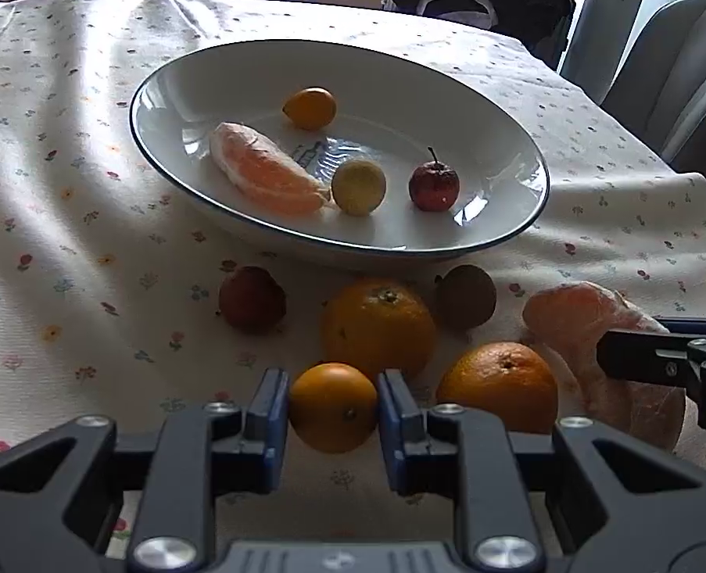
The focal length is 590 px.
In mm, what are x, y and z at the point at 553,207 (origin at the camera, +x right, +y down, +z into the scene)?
(116, -44, 319)

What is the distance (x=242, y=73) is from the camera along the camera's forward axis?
1.034ft

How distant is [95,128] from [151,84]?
4.6 cm

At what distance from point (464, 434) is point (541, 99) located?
420 millimetres

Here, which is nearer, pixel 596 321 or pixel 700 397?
pixel 700 397

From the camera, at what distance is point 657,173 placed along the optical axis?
39.4cm

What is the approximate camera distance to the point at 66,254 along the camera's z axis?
215 millimetres

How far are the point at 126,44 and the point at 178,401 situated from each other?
0.320 meters

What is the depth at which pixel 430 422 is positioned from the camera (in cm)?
10.8

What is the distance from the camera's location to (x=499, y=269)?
0.270 m

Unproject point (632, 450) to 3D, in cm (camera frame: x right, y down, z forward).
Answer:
(4.4, 2.7, 8.3)

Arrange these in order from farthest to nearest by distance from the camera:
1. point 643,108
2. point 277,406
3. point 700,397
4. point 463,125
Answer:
point 643,108
point 463,125
point 700,397
point 277,406

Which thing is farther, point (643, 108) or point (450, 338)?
point (643, 108)

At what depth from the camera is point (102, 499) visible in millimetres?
80

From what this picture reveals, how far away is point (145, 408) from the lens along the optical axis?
175mm

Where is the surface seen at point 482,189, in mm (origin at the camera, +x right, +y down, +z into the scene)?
(67, -49, 291)

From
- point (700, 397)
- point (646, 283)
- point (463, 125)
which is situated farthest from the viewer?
point (463, 125)

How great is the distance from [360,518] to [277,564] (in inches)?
4.45

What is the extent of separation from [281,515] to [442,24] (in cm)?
54.6

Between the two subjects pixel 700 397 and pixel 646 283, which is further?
pixel 646 283

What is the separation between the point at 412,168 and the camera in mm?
313

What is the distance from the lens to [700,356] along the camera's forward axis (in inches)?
6.14

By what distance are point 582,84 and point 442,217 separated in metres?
1.221
